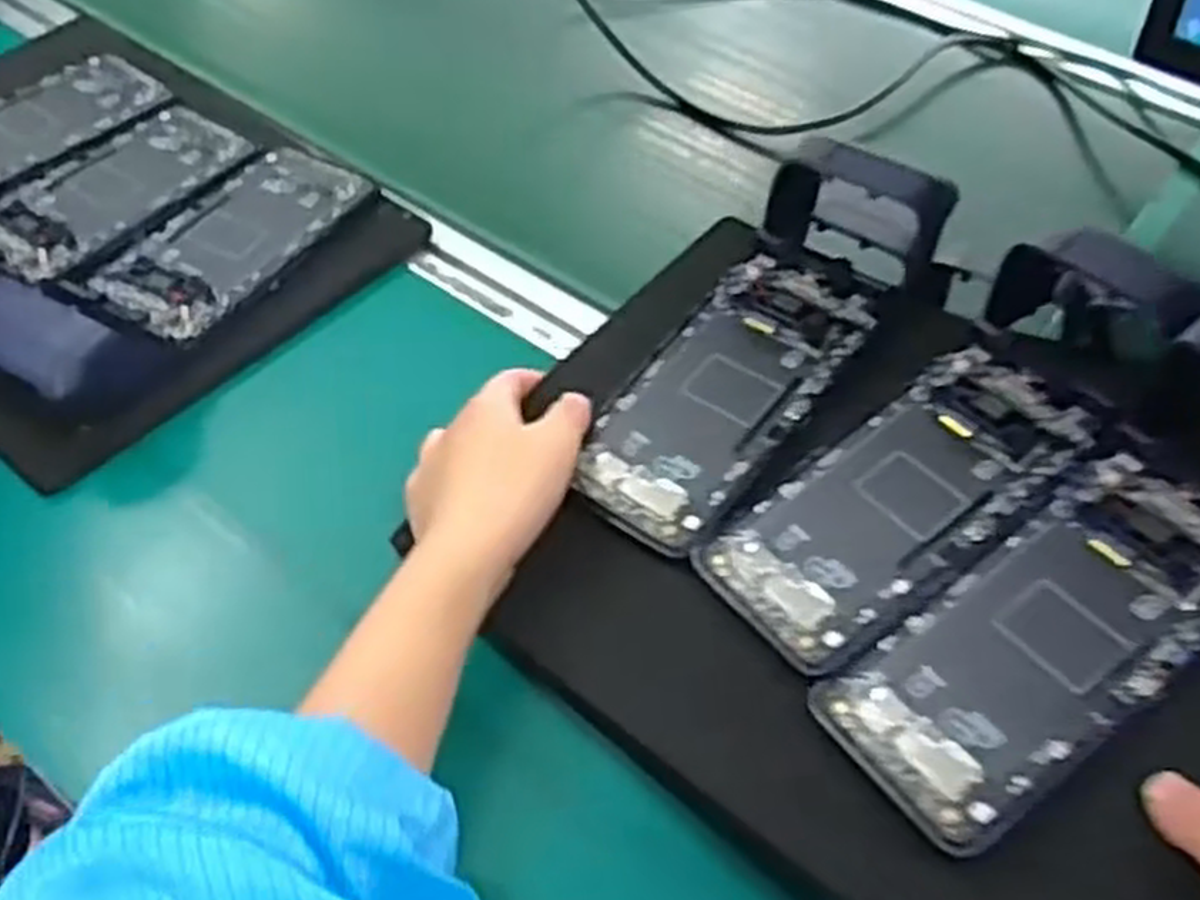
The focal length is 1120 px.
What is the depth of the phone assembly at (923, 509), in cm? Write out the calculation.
Opposite edges: (751, 627), (1046, 381)
Physical size ≈ 15.4 cm
Apparent size = √((1046 - 751)² + (627 - 381)²) = 384 px
Depth = focal length × physical size / apparent size = 1120 × 15.4 / 384 = 44.9 cm
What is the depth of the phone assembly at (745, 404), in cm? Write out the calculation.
Opposite edges: (824, 273), (613, 523)
Physical size ≈ 14.8 cm
Apparent size = √((824 - 613)² + (523 - 273)²) = 327 px
Depth = focal length × physical size / apparent size = 1120 × 14.8 / 327 = 50.7 cm
